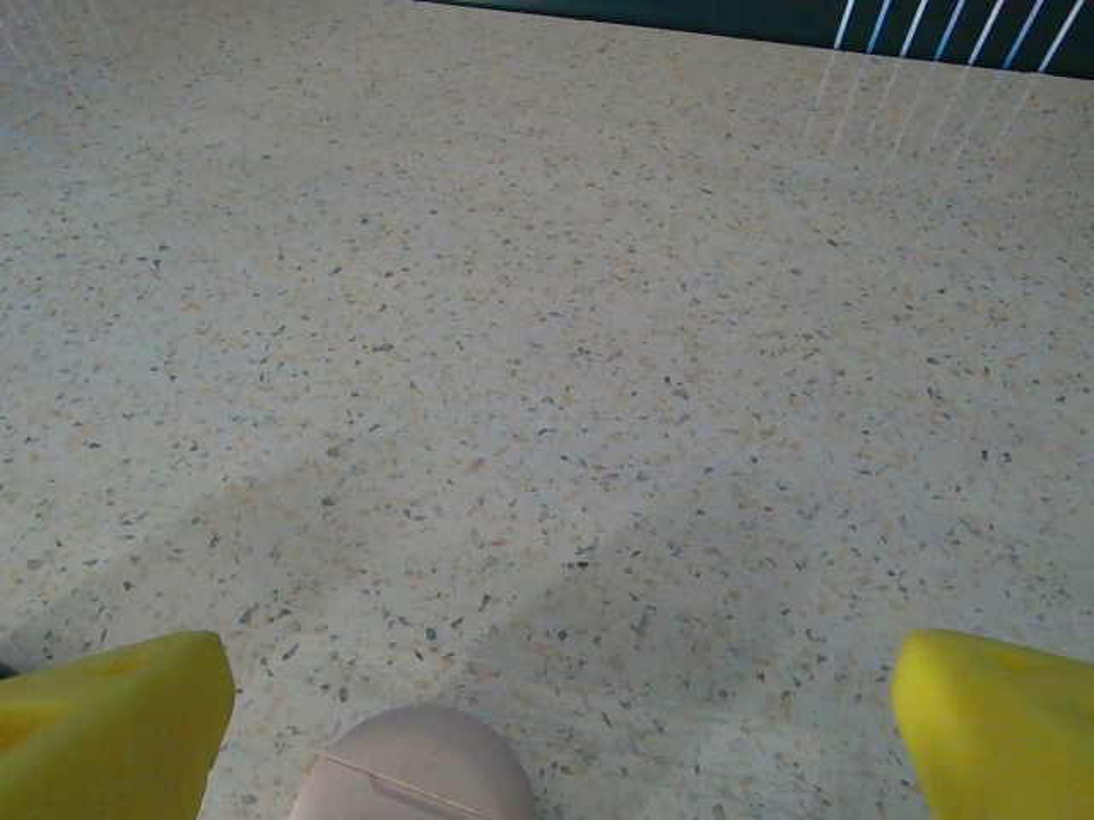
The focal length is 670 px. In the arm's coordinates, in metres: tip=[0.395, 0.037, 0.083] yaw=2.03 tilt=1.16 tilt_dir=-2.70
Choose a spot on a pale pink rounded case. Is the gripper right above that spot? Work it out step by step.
Pale pink rounded case: pixel (419, 774)
Where the gripper would land: (548, 779)
Gap right in the image ≈ -0.025 m
Gap up in the image ≈ -0.003 m
Image right, in the arm's axes = (cos(yaw), sin(yaw)) = (cos(2.03), sin(2.03)) = (-0.443, 0.896)
Image up, in the arm's axes = (-sin(yaw), cos(yaw)) = (-0.896, -0.443)
Move = gap right × image right + gap up × image up = -0.025 × (-0.443, 0.896) + (-0.003) × (-0.896, -0.443) = (0.014, -0.021) m
New position = tip + move = (0.395, 0.037) + (0.014, -0.021) = (0.409, 0.016) m
Distance to move = √(0.014² + (-0.021)²) = 0.025 m
Lined up (within 0.02 m)? 0.025 ≥ 0.02, so no
